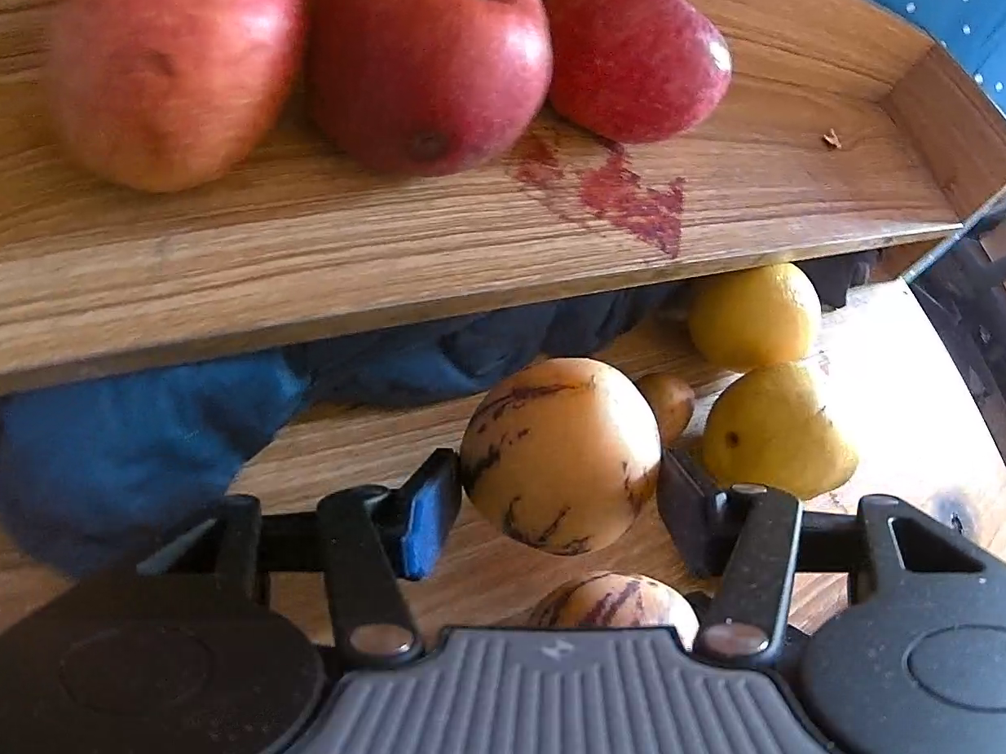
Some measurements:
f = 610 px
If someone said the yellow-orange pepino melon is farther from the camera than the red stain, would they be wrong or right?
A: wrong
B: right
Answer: A
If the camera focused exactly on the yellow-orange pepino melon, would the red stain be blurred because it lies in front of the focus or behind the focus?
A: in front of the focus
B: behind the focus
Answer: B
